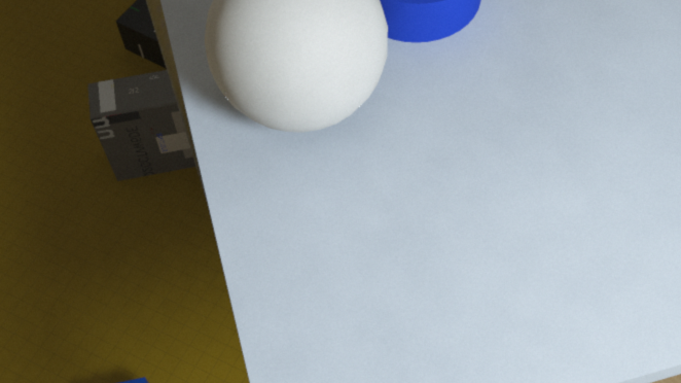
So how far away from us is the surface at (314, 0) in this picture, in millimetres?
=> The camera is 253 mm from the surface at (314, 0).
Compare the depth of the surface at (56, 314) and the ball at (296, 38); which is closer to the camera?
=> The ball at (296, 38).
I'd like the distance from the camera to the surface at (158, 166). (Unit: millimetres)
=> I'd say 559 mm.
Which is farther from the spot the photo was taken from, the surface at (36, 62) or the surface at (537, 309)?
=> The surface at (36, 62), it's more distant.
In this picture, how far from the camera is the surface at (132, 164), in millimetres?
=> 552 mm from the camera.
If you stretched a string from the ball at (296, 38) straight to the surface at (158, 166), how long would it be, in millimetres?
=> Just about 325 mm.
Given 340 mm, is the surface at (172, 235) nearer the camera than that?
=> No
